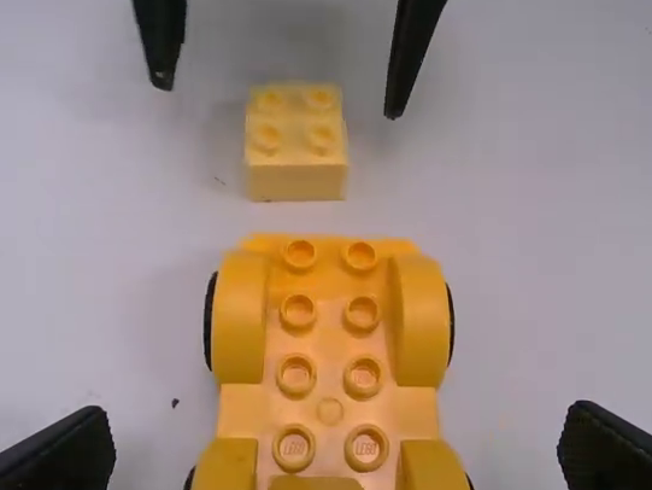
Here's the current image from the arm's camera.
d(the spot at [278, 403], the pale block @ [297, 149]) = 79 millimetres.
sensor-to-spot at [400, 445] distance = 102 millimetres.
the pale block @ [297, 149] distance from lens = 149 millimetres.
